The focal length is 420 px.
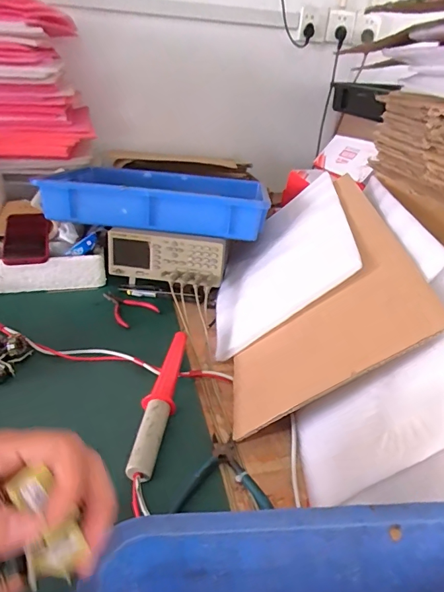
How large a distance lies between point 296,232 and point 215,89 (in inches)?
28.92

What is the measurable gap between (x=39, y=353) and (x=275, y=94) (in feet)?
3.814

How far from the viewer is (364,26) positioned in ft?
3.680

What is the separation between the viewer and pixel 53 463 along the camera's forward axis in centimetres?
22.6

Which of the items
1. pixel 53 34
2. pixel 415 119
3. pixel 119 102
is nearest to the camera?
pixel 415 119

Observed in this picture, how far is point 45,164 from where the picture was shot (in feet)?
3.035

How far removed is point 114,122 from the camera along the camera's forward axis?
3.898 ft

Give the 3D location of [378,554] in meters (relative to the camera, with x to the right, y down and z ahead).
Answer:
(0.127, 0.209, 0.338)

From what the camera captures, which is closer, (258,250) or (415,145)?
(415,145)

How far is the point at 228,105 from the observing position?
135.2 cm

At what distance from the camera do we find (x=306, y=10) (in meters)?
1.094

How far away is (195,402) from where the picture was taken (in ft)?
1.895

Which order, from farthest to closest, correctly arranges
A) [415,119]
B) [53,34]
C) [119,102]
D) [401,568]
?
[119,102] → [53,34] → [415,119] → [401,568]

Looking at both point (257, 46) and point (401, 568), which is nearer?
point (401, 568)

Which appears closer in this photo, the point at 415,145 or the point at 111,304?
the point at 415,145

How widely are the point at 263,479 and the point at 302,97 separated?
131.9cm

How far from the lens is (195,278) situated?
74.3 centimetres

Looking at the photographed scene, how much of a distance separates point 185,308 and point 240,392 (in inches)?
10.07

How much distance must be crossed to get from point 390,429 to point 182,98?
1.103 m

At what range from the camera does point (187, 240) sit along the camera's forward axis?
0.735m

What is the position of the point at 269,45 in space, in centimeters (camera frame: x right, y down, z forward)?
(13.3, -69.3, 115.7)

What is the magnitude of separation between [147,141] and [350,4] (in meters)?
0.687

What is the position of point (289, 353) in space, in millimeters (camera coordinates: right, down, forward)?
(90, 77, 558)
